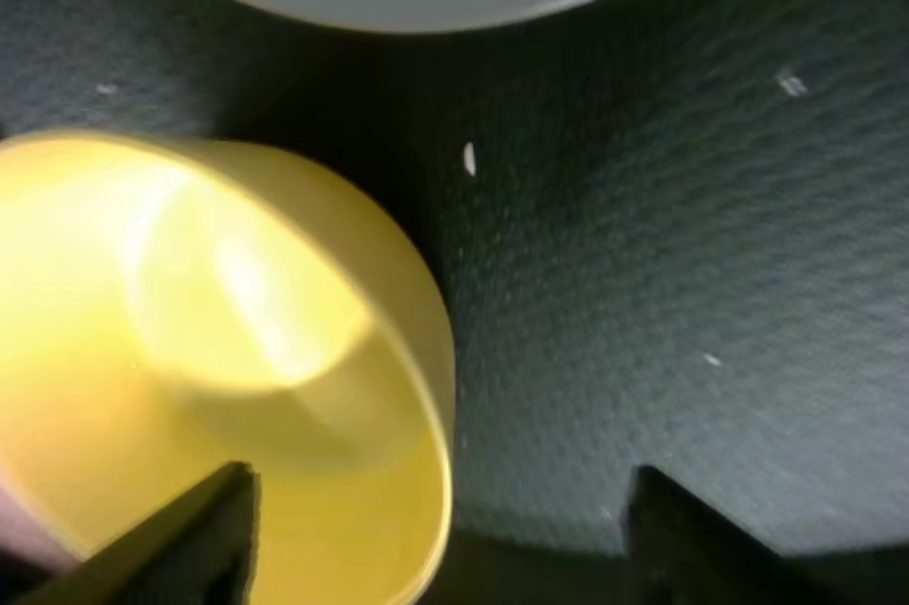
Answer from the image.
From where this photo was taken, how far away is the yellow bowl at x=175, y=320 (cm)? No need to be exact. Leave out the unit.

16

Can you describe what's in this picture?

A tilted yellow cup or bowl is near the dark gripper fingers over a black textured surface with a few white flecks, and the edge of a pale grey object shows at the top.

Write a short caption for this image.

Yellow container near a robot gripper

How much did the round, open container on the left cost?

I can't tell its price from the photo.

